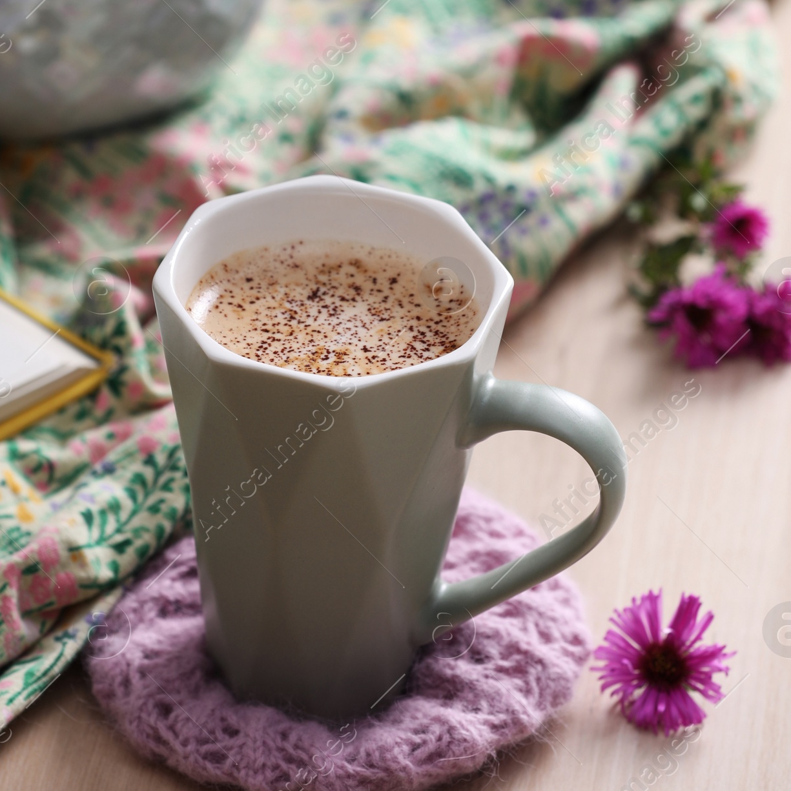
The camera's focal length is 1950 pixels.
The real-world length of the coffee with foam comes to approximately 7 cm.
The true width of the white ceramic mug is 13 cm.
The z-distance from the camera to the white ceramic mug is 44 cm.
In reality, the mug handle is 4 cm wide.
Of the two, the mug handle and the gray ceramic vase, the one nearest the camera is the mug handle.
